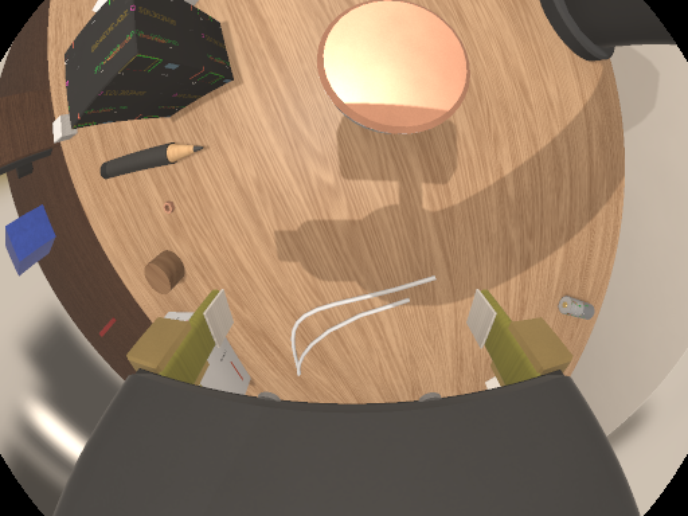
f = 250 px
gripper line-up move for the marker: Left: 15.9 cm and up: 7.3 cm.
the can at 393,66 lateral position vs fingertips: Right: 2.2 cm.
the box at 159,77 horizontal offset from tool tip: Left: 9.6 cm.
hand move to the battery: Right: 25.8 cm, down: 6.9 cm and forward: 6.9 cm.
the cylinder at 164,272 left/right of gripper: Left.
